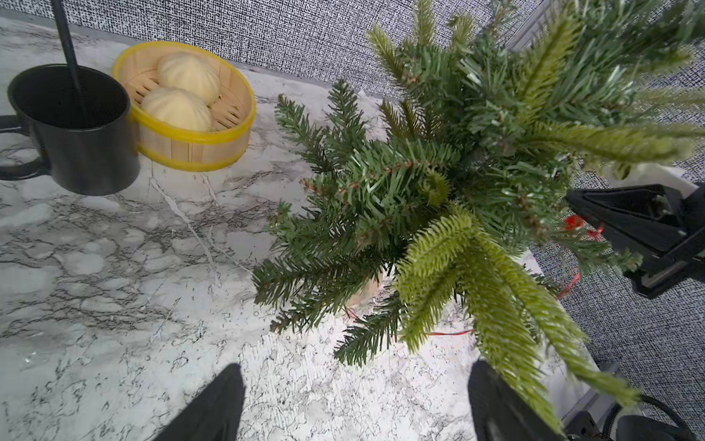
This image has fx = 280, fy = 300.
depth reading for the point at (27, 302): 247 mm
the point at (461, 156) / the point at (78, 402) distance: 365 mm
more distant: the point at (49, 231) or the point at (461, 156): The point at (49, 231)
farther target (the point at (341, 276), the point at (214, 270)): The point at (214, 270)
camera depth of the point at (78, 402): 235 mm
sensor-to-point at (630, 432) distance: 353 mm
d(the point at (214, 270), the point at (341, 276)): 179 mm
